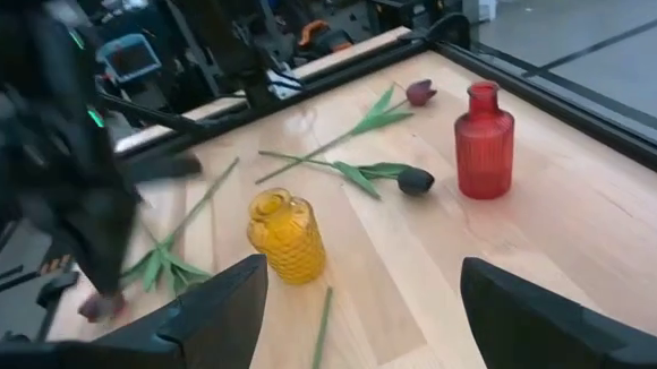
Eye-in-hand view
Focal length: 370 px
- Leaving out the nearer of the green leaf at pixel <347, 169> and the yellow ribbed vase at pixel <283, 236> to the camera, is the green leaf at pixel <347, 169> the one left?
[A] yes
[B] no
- A
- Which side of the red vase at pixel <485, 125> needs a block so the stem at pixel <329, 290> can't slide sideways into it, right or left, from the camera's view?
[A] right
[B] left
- B
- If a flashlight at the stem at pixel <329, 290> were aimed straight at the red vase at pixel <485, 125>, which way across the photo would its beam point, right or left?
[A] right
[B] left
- A
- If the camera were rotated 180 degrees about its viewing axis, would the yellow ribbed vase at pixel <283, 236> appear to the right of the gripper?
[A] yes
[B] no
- A
